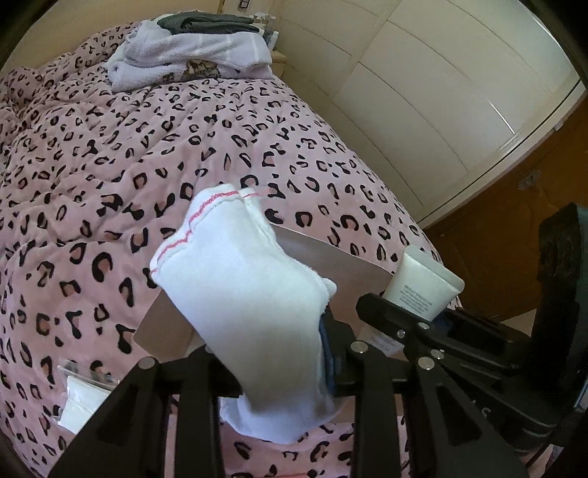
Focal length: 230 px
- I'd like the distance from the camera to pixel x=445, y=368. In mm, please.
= 61
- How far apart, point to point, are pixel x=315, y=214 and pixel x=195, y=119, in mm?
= 328
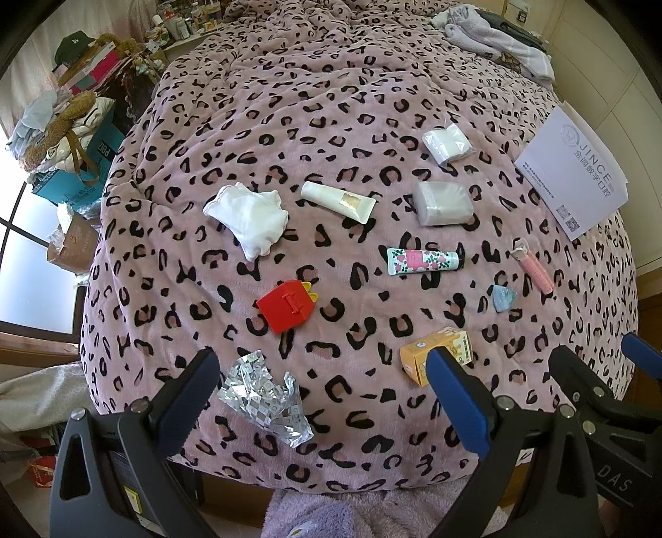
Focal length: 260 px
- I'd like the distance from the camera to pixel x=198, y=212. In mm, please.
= 368
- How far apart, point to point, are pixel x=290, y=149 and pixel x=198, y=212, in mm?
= 186
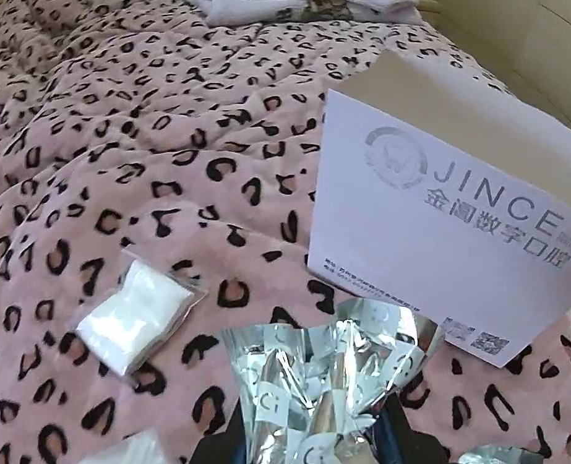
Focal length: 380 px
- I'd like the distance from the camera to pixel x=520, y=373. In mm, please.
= 280
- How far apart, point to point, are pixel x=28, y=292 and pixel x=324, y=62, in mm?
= 566
